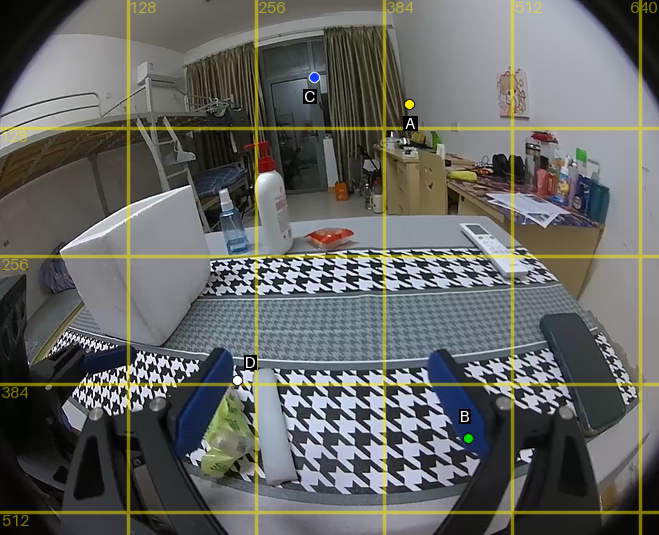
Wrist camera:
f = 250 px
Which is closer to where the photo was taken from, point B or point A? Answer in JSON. {"answer": "point B"}
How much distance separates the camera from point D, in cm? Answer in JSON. {"answer_cm": 22.4}
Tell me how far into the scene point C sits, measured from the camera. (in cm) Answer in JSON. {"answer_cm": 292.4}
